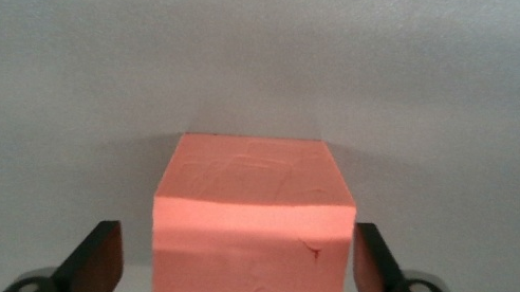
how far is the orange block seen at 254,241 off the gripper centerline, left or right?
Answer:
right 0.8 cm
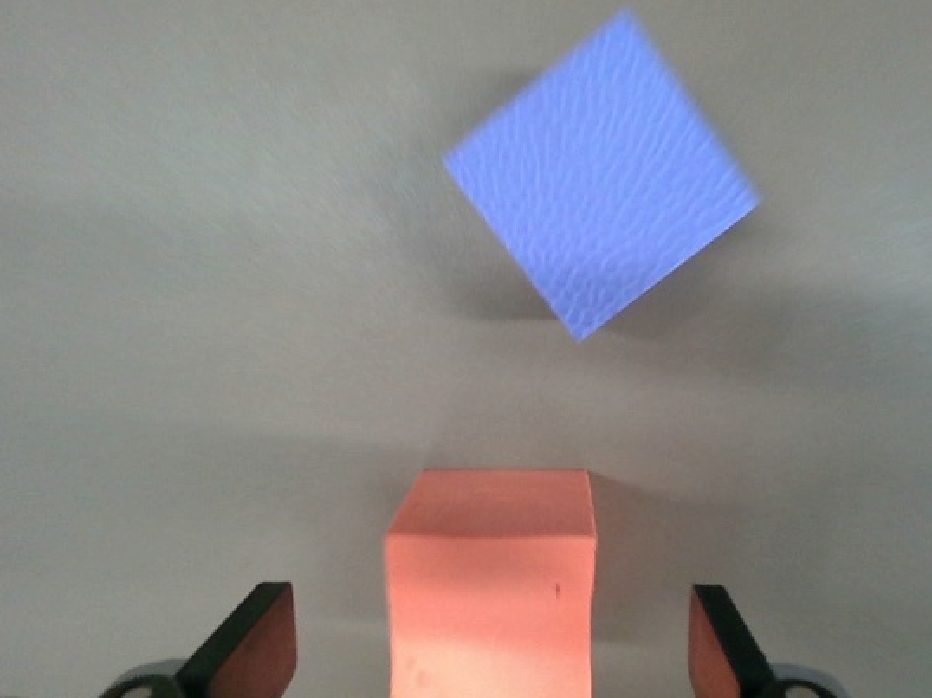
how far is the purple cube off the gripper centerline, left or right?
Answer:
right 2.8 cm
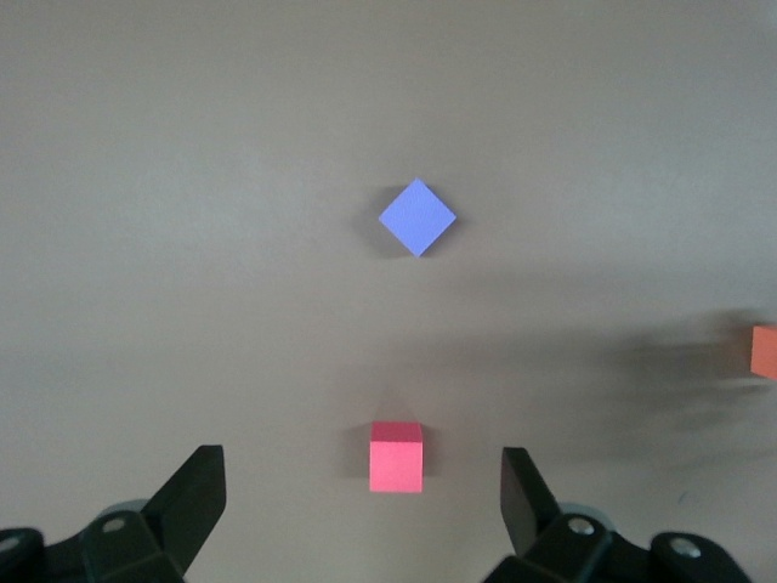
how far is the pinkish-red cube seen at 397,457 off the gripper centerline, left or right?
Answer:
right 1.6 cm
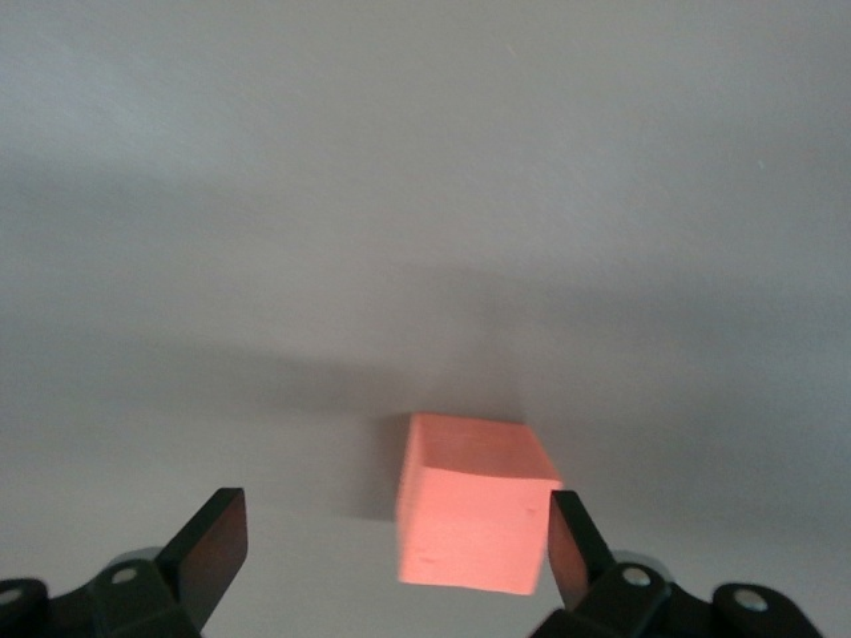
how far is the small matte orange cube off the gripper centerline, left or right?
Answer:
right 3.0 cm
